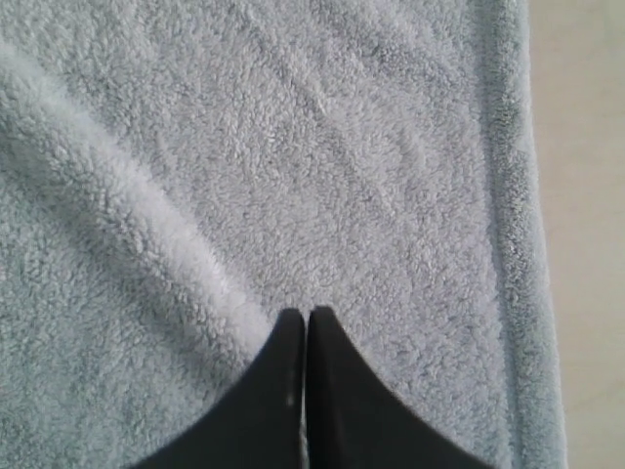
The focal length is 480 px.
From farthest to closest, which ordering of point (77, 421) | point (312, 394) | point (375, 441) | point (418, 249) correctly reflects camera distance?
point (418, 249), point (77, 421), point (312, 394), point (375, 441)

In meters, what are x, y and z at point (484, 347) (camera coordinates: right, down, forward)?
(0.068, 0.051, 0.191)

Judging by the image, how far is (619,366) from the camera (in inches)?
7.68

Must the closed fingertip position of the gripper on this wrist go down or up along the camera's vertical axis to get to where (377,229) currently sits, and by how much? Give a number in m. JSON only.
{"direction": "up", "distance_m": 0.027}

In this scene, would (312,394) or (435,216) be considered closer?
(312,394)

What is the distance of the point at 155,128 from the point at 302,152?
59 mm

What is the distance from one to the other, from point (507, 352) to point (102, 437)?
0.505ft

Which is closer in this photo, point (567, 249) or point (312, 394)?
point (312, 394)

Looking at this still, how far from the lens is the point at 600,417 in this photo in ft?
0.62

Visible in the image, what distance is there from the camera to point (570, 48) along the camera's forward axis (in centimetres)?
22.2

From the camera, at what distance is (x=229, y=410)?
7.3 cm

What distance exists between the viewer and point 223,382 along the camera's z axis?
17.7 centimetres

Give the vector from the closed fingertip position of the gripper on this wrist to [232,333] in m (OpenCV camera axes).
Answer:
(-0.029, 0.012, 0.060)

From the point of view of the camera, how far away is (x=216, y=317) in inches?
7.10

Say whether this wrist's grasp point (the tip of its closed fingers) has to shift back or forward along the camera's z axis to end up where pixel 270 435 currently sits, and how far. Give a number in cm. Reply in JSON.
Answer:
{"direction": "back", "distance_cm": 5.4}

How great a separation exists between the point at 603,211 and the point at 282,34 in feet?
0.51

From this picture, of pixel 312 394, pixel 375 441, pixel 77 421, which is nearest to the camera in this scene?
pixel 375 441

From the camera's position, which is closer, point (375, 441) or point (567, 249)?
point (375, 441)

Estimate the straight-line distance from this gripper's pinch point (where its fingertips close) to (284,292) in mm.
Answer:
67

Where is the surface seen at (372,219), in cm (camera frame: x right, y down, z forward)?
(2.5, 0.1, 19.6)

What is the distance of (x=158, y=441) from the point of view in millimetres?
171

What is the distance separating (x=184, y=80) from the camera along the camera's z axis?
198 mm

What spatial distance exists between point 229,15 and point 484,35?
11.3 centimetres

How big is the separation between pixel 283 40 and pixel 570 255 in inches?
5.94

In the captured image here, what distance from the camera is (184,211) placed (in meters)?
0.19

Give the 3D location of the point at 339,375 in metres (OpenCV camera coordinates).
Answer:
(0.005, 0.028, 0.085)

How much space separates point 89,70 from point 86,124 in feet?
0.07
